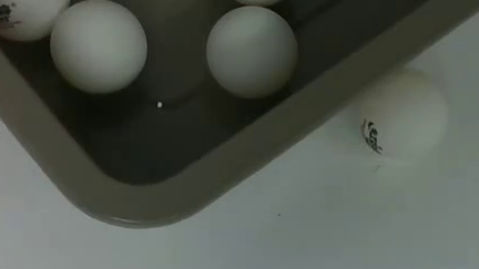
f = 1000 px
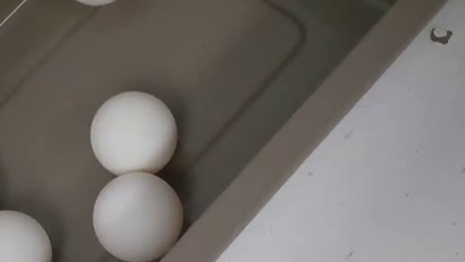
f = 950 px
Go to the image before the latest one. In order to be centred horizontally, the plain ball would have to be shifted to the right.
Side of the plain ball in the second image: left.
